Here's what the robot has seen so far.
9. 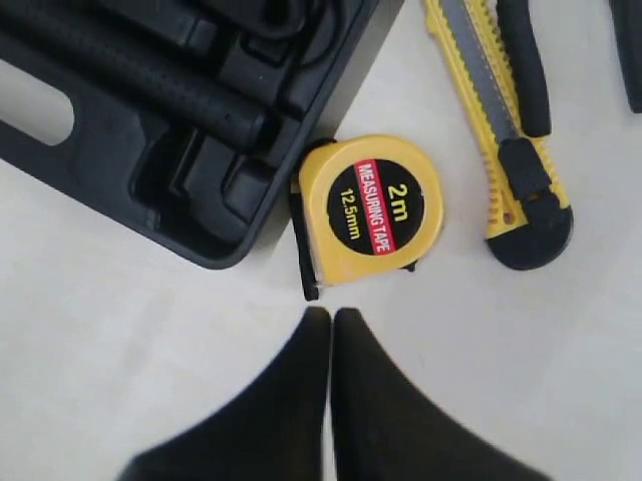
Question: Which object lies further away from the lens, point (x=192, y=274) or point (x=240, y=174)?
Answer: Point (x=192, y=274)

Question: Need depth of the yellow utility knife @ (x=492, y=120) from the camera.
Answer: About 0.210 m

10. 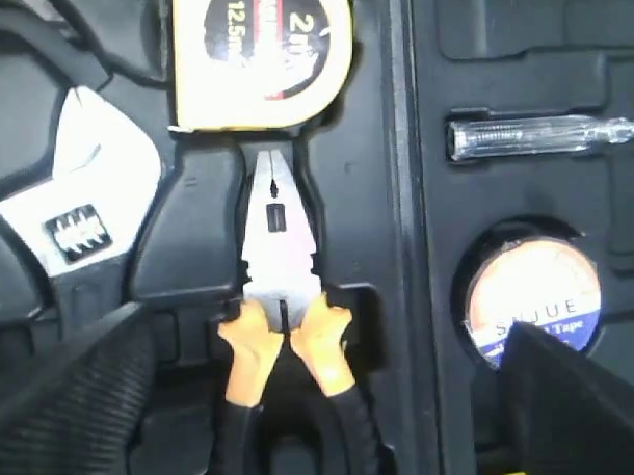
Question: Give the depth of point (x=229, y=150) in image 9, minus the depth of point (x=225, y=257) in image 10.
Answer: 0.051 m

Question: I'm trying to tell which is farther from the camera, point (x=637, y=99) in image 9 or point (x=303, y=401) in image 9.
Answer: Point (x=637, y=99) in image 9

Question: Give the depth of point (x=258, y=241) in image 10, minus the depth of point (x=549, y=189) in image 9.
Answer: -0.027 m

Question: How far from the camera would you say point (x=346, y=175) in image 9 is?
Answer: About 0.208 m

